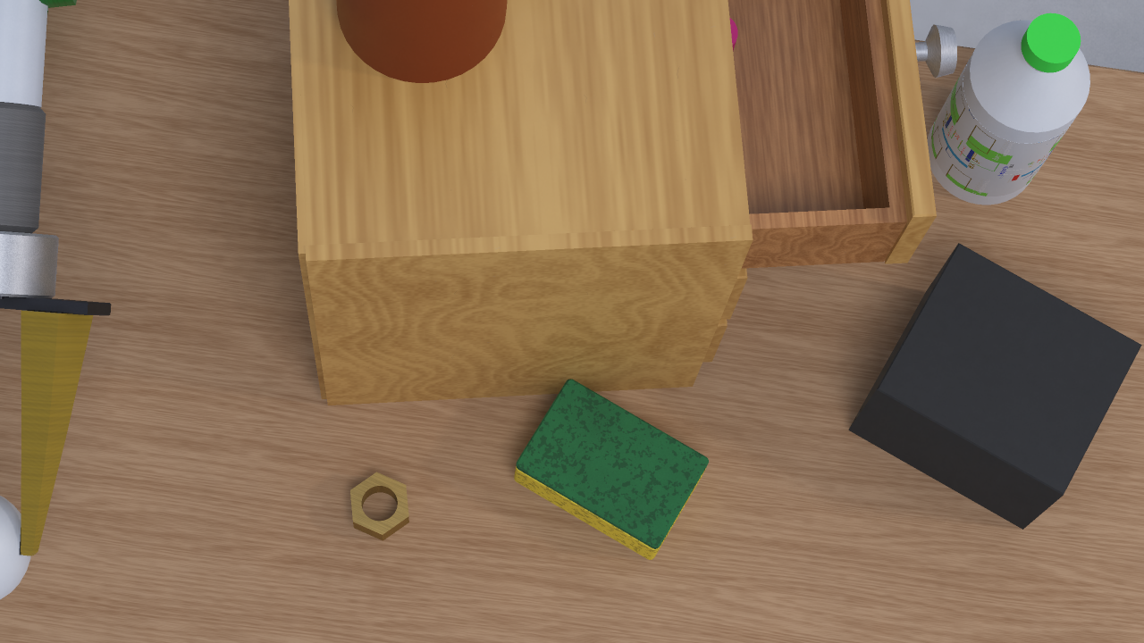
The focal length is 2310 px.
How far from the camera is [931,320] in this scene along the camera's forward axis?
1.294 meters

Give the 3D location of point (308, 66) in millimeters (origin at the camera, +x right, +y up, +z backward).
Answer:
(-129, 125, -1131)

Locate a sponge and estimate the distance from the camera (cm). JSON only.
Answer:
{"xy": [609, 469], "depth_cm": 131.2}

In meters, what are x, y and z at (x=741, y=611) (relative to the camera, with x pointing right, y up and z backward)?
(0.098, -0.167, -1.331)

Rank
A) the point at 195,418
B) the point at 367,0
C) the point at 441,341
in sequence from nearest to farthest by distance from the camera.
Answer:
the point at 367,0 → the point at 441,341 → the point at 195,418

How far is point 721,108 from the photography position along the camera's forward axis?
1138mm

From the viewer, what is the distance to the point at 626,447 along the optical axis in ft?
4.318

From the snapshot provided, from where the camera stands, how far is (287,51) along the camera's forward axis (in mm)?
1417

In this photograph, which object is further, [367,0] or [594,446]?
[594,446]

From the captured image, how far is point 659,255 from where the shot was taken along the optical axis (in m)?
1.131

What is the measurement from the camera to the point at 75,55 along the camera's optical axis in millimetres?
1408

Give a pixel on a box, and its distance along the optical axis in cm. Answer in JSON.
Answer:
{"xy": [996, 388], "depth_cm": 128.4}

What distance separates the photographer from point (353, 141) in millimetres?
1121

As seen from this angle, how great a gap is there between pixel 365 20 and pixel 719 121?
0.600ft

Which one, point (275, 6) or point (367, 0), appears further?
point (275, 6)

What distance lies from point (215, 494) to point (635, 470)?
24.3cm

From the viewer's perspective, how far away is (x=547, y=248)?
1.110 metres

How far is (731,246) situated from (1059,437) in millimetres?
266

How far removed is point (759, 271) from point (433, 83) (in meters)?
0.329
